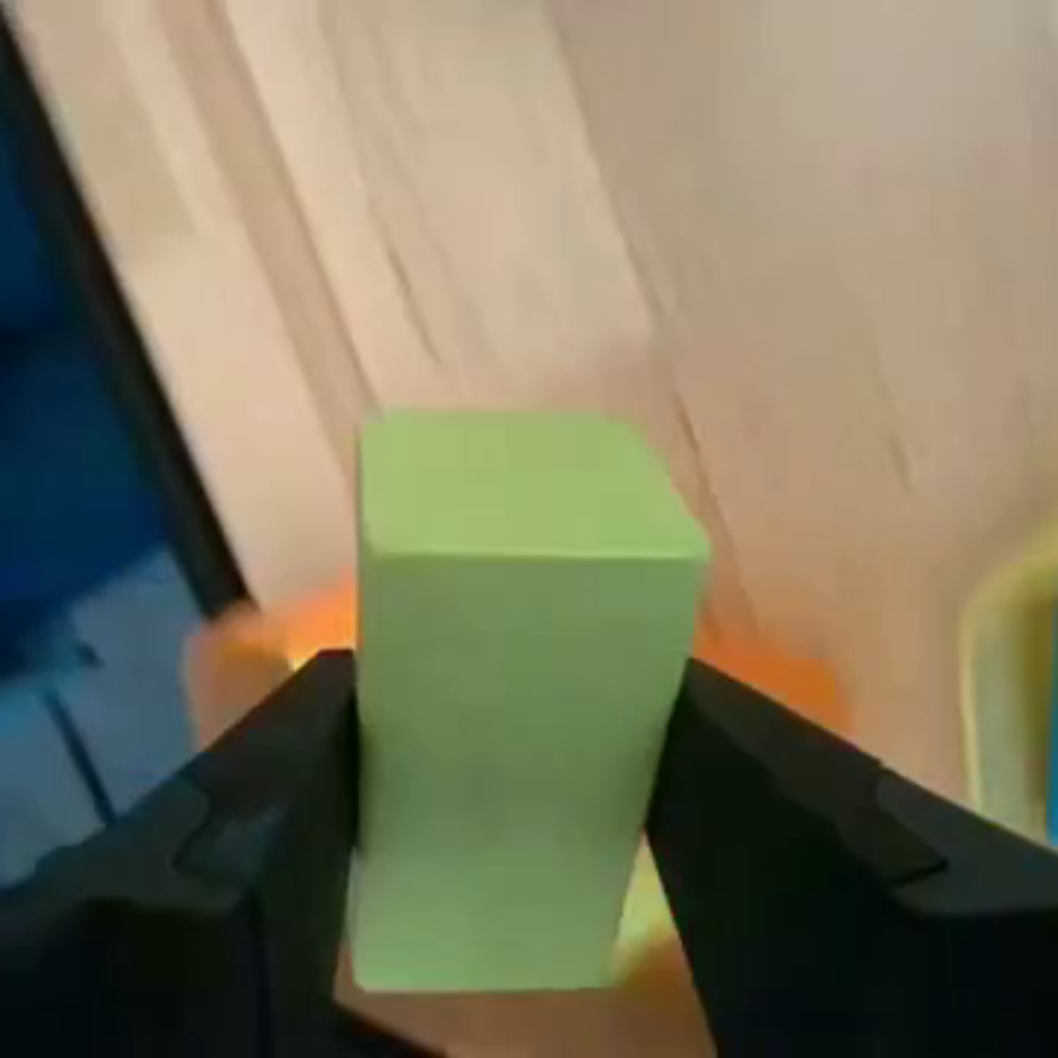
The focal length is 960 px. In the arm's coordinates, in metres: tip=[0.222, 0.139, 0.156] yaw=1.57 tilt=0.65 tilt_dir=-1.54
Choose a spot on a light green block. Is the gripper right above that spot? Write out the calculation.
Light green block: at (521, 692)
Going straight down, the gripper lands at: (499, 685)
Offset right in the image: about 0.013 m
Offset up in the image: about 0.012 m
Image right, in the arm's axes = (cos(yaw), sin(yaw)) = (cos(1.57), sin(1.57)) = (0.001, 1.000)
Image up, in the arm's axes = (-sin(yaw), cos(yaw)) = (-1.000, 0.001)
Move = offset right * image right + offset up * image up = 0.013 * (0.001, 1.000) + 0.012 * (-1.000, 0.001) = (-0.012, 0.013) m
New position = tip + move = (0.222, 0.139) + (-0.012, 0.013) = (0.210, 0.152) m
Length of the move = sqrt((-0.012)^2 + 0.013^2) = 0.018 m
Lined up (within 0.02 m)? 0.018 < 0.02, so yes
